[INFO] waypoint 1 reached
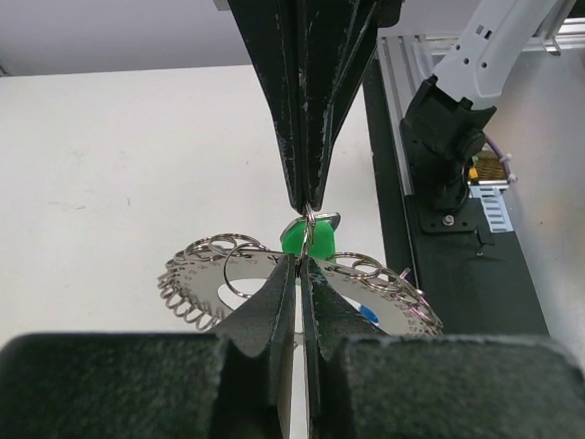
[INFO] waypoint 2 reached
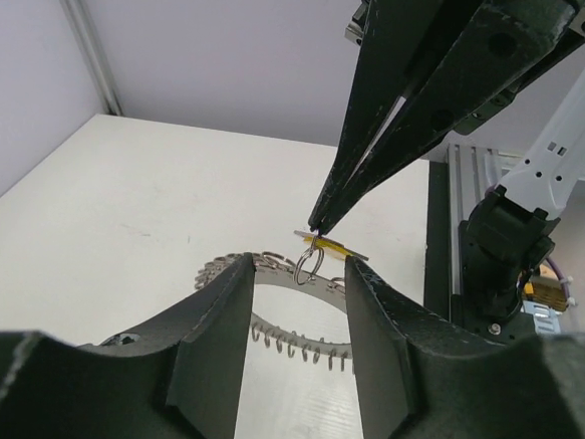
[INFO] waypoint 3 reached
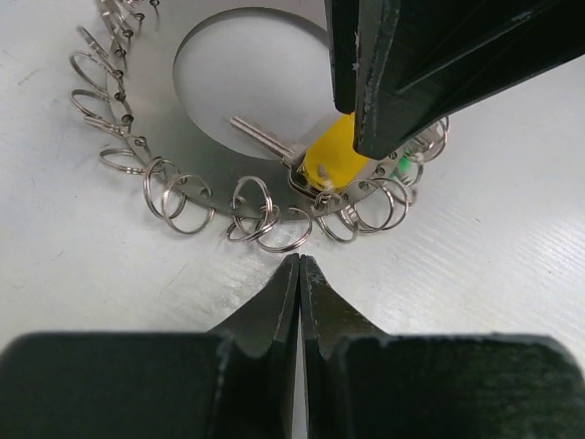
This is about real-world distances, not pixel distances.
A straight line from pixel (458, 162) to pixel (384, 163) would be 44 millimeters long.
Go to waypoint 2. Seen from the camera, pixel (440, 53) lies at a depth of 126 millimeters.
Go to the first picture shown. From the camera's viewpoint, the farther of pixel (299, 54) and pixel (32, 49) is pixel (32, 49).
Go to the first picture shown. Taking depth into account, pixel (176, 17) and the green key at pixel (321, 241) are 668 millimeters apart.
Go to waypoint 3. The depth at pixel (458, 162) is 194 millimeters.
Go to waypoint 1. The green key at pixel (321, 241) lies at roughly 180 millimeters from the camera.
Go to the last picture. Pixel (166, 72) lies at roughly 175 millimeters from the camera.
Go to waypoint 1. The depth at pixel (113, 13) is 689 millimeters.
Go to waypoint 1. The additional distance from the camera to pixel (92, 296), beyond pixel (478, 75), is 100 millimeters.
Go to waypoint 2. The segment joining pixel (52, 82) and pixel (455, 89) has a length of 822 millimeters.
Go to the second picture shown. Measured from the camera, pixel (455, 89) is 126 millimeters away.
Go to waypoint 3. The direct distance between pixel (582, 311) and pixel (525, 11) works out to 151 millimeters.
